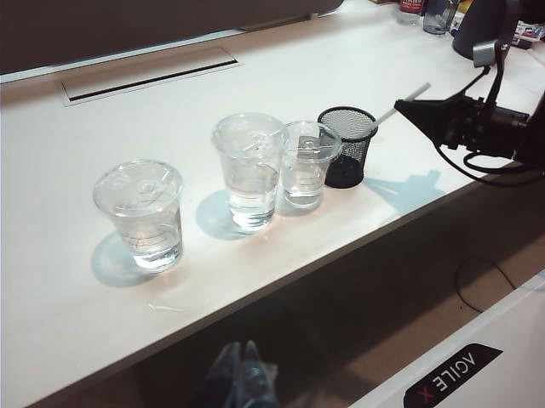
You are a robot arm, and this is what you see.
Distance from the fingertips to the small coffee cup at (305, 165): 43.4 cm.
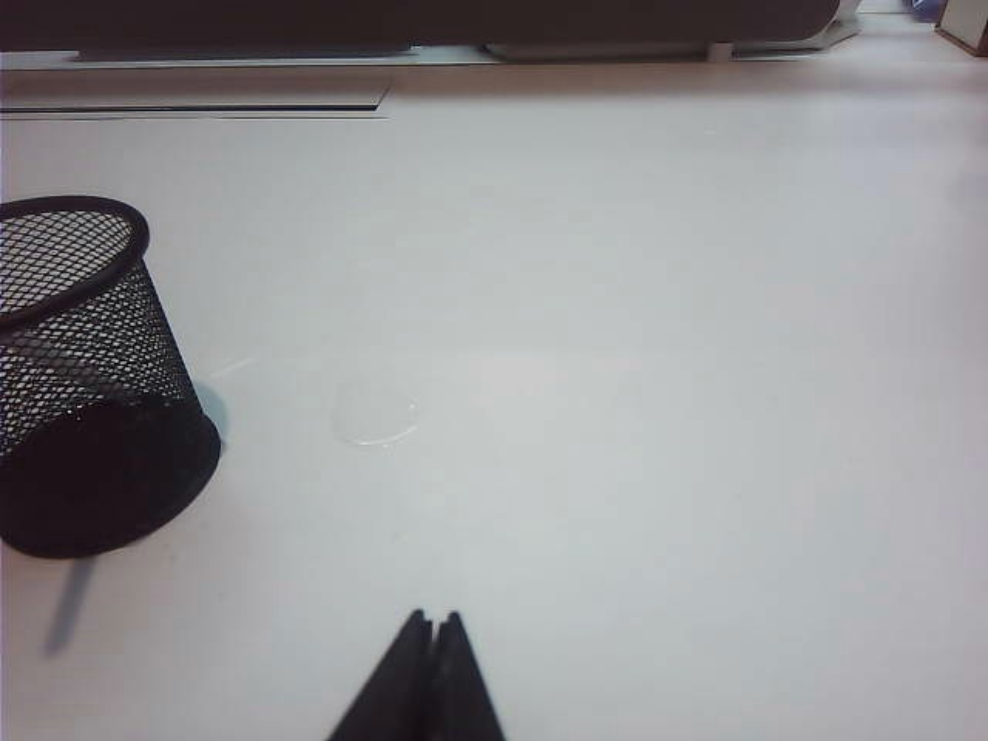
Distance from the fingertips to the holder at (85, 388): 19.0 cm.
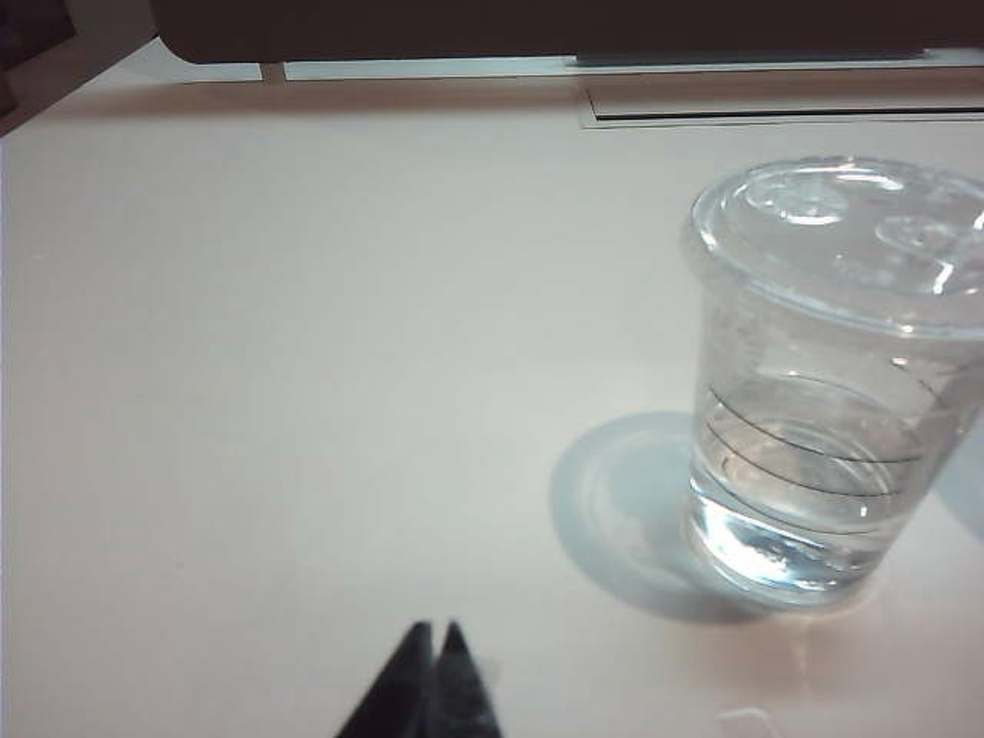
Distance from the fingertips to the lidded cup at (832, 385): 12.2 cm.
